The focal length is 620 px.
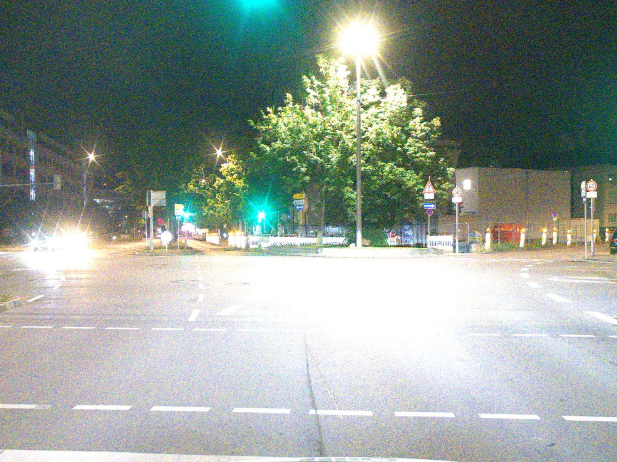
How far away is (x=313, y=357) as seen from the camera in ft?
25.1

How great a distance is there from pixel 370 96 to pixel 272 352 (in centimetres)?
3643

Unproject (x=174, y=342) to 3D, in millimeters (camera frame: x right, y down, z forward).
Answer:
(-1848, 1466, 8601)

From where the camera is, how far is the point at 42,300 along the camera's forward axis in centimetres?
1405

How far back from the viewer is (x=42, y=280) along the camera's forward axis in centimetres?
1981

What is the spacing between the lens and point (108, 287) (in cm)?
1739

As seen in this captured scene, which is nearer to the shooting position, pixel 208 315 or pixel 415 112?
pixel 208 315

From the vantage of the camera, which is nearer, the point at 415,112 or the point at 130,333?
the point at 130,333

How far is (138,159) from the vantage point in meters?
57.1

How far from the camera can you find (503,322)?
413 inches

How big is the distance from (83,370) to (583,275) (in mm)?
16404

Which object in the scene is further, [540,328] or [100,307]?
[100,307]

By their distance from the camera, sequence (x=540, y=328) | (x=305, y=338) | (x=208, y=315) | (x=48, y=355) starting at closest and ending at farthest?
1. (x=48, y=355)
2. (x=305, y=338)
3. (x=540, y=328)
4. (x=208, y=315)

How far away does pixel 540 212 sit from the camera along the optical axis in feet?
257

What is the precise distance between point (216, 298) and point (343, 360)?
7.45m

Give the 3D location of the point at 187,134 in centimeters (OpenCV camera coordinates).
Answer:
(-1152, -872, 5919)

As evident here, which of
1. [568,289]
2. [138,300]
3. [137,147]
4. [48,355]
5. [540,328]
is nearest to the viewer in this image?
[48,355]

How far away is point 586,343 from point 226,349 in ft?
16.1

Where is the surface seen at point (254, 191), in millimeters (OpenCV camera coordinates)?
(-4914, -3408, 56834)

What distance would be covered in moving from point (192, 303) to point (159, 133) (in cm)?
4855

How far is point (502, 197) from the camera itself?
7487 centimetres

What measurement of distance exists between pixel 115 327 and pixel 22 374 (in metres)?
3.23

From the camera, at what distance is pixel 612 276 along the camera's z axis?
1870 cm
